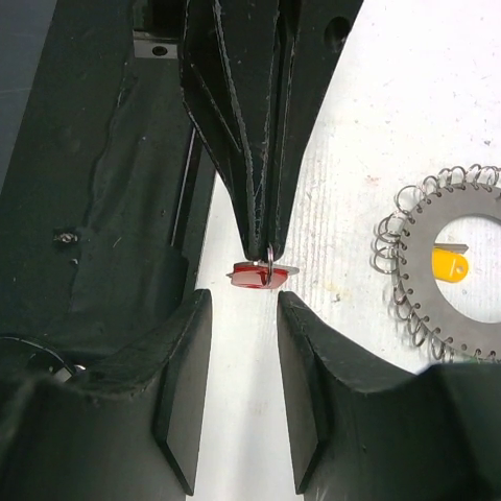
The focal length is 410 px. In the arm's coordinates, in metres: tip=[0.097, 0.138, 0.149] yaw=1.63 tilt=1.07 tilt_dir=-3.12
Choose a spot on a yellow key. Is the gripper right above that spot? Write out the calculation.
Yellow key: at (451, 265)
Going straight down, the gripper lands at: (231, 317)
Gap right in the picture ≈ 0.169 m
Gap up in the picture ≈ 0.039 m
Picture right, in the arm's axes = (cos(yaw), sin(yaw)) = (cos(1.63), sin(1.63)) = (-0.059, 0.998)
Picture up, in the arm's axes = (-sin(yaw), cos(yaw)) = (-0.998, -0.059)
Move = gap right × picture right + gap up × picture up = 0.169 × (-0.059, 0.998) + 0.039 × (-0.998, -0.059) = (-0.049, 0.166) m
Target = tip + move = (0.097, 0.138) + (-0.049, 0.166) = (0.048, 0.304) m
Length of the move = √((-0.049)² + 0.166²) = 0.173 m
Lined up (within 0.02 m)? 0.173 ≥ 0.02, so no
